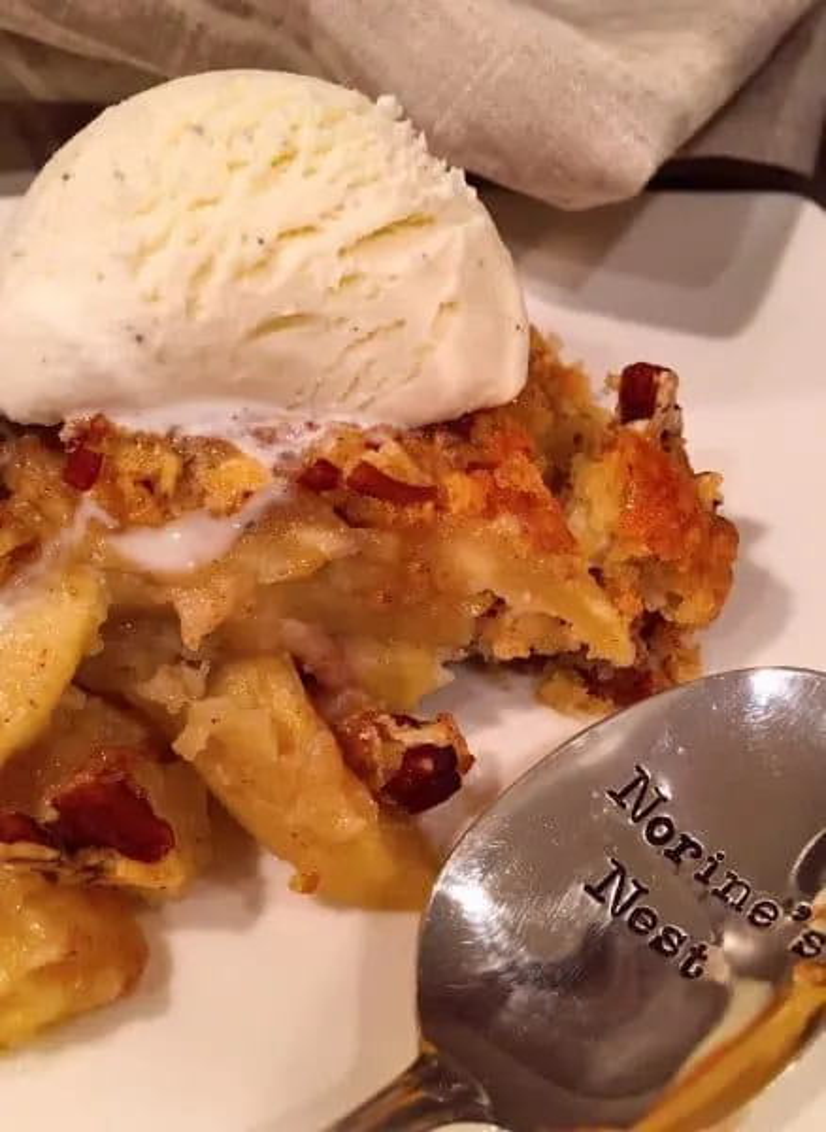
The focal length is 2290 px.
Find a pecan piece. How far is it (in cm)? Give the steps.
Location: (402, 755)
Edges: (327, 721), (461, 780)
Size in pixels = √((461 − 327)² + (780 − 721)²) = 146 px
Physical size ≈ 1.5 cm
Distance from the camera = focal length × physical size / size in pixels = 2290 × 1.5 / 146 = 23.5 cm
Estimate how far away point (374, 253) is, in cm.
23.5
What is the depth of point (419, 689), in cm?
24.9
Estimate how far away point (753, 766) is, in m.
0.233
